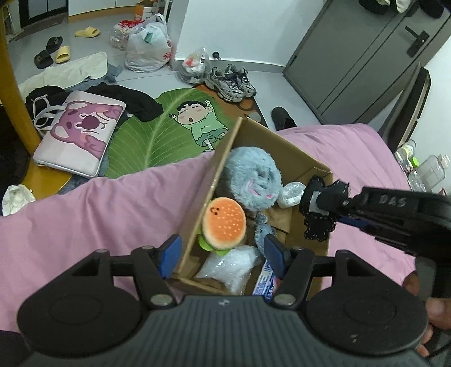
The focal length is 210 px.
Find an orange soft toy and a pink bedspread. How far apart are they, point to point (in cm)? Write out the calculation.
Orange soft toy: at (224, 218), depth ≈ 20.5 cm
Pink bedspread: at (126, 213), depth ≈ 23.5 cm
Difference across the image ≈ 11.9 cm
Depth difference = 23.5 - 20.5 = 3.0 cm
Total distance = sqrt(difference across the image^2 + depth difference^2) = sqrt(11.9^2 + 3.0^2) = 12.3 cm
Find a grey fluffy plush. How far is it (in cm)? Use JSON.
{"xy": [251, 179], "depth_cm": 23.4}
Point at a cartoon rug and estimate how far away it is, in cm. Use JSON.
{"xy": [196, 119], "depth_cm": 94.2}
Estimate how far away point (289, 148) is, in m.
0.261
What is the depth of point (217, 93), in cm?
106.9
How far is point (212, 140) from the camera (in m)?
0.914
